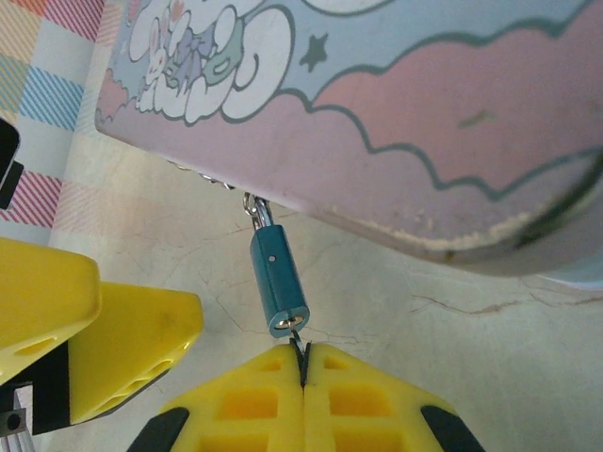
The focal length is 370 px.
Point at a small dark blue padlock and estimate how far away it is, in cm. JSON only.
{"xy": [284, 300], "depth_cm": 9.0}
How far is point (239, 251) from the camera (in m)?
0.19
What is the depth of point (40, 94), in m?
0.62
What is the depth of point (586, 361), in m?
0.08
